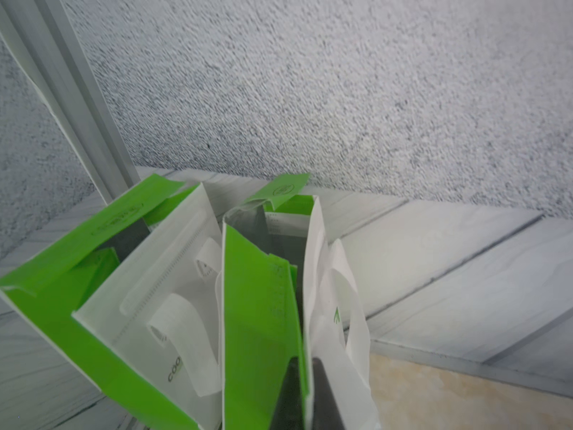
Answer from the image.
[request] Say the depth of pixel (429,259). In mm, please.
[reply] 249 mm or so.
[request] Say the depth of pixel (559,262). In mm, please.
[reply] 219 mm or so.
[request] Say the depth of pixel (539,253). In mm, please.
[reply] 220 mm or so.
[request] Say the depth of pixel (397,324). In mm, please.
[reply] 325 mm or so.
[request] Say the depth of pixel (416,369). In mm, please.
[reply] 318 mm or so.
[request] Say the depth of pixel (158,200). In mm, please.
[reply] 191 mm or so.
